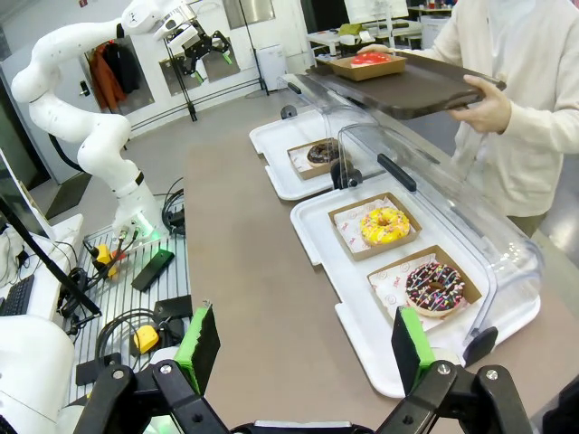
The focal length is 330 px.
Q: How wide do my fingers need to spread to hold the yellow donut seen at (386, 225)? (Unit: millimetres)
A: 93 millimetres.
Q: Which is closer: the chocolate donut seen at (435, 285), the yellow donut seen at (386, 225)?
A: The chocolate donut.
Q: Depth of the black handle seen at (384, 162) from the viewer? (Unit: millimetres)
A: 456 millimetres.
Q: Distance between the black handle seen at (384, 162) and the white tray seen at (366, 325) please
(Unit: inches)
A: 9.7 inches.
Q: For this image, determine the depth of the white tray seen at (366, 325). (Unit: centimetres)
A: 47.7 centimetres.
